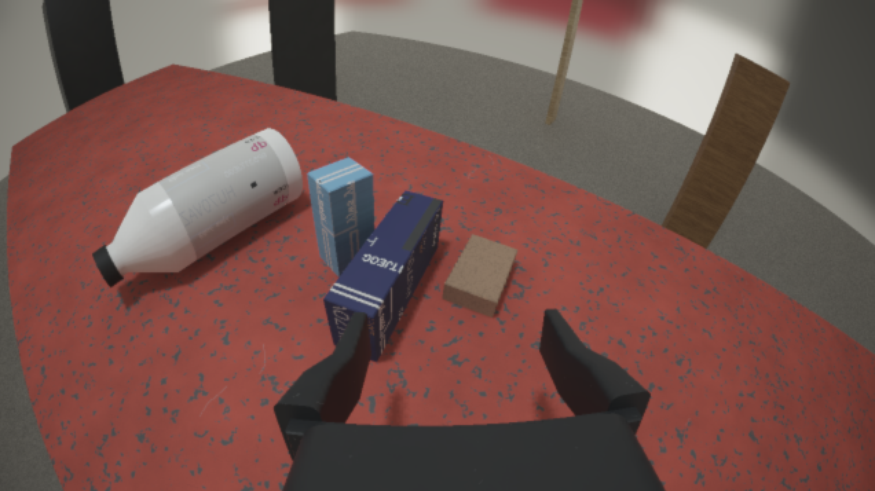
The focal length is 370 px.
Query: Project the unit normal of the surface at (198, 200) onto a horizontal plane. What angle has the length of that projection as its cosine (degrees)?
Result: 41
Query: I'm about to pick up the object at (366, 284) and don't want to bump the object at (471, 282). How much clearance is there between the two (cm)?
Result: 2.0
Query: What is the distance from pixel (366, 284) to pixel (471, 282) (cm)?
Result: 7.8
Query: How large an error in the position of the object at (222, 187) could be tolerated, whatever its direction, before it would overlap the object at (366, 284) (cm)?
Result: 9.4
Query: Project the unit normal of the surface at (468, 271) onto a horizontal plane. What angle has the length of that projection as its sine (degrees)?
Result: 0
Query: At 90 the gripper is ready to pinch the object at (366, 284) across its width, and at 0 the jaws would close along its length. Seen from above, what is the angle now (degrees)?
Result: 70
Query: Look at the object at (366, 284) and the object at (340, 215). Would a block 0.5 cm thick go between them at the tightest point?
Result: Yes
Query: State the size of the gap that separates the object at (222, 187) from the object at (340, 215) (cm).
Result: 5.5
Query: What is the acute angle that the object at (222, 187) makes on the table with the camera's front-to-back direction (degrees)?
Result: 31
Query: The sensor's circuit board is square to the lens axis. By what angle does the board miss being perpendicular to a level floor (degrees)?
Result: 42
